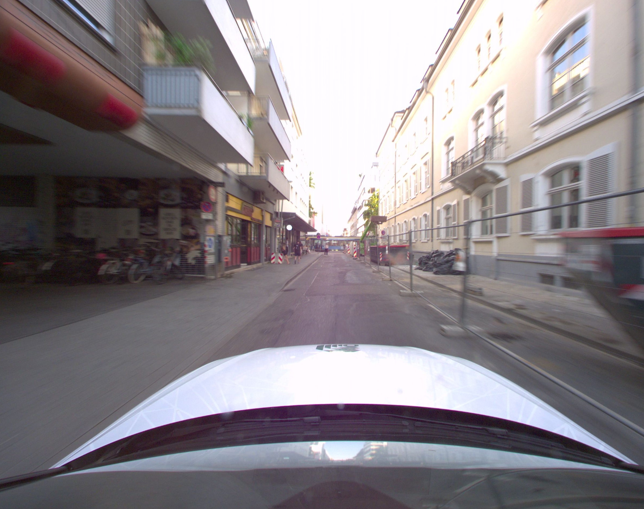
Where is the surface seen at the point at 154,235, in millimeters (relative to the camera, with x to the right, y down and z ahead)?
(-6724, -787, 10823)

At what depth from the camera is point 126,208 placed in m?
10.8

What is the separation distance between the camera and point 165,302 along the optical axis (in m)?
6.70

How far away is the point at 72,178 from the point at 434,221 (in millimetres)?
19222

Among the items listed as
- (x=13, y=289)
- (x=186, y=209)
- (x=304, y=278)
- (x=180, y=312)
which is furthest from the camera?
(x=304, y=278)

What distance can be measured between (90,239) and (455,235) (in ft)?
57.0

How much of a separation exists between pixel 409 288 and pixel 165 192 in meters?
10.2

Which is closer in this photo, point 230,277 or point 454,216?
point 230,277

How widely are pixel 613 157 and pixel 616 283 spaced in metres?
6.21

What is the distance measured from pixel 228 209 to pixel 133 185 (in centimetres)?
362

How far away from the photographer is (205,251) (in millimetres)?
9536

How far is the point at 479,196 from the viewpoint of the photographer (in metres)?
12.5

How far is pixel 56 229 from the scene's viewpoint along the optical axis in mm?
11031

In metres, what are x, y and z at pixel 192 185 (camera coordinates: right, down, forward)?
(-5.19, -2.73, 10.66)

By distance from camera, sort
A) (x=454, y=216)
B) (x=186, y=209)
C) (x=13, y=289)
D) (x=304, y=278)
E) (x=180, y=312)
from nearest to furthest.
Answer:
(x=180, y=312), (x=13, y=289), (x=186, y=209), (x=304, y=278), (x=454, y=216)

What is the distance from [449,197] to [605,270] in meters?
14.3

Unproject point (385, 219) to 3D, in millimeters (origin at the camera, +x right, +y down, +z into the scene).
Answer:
(8330, -4569, 33421)

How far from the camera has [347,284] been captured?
1019cm

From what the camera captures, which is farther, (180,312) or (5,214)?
(5,214)

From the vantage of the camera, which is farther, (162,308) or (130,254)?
(130,254)

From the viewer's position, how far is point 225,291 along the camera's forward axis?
851 cm

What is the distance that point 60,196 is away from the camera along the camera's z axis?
36.0 feet

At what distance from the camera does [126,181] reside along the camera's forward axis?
10744mm
